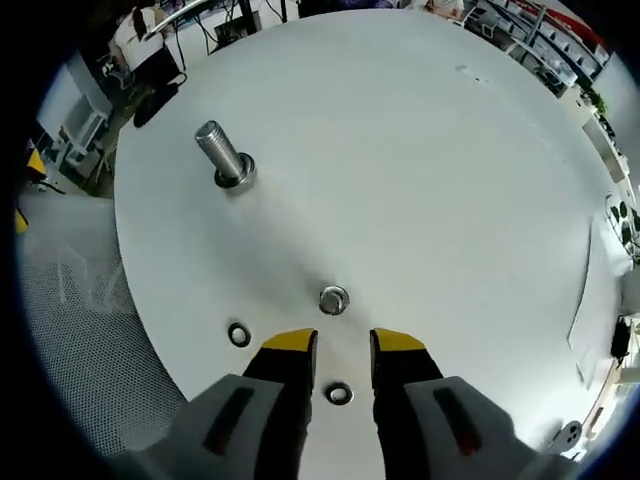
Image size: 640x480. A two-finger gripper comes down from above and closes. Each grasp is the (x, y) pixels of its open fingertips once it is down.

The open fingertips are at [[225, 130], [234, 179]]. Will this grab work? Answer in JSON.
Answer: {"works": true}

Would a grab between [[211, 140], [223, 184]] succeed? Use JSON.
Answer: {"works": true}

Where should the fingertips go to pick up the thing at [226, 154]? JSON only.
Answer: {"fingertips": [[212, 179], [237, 134]]}

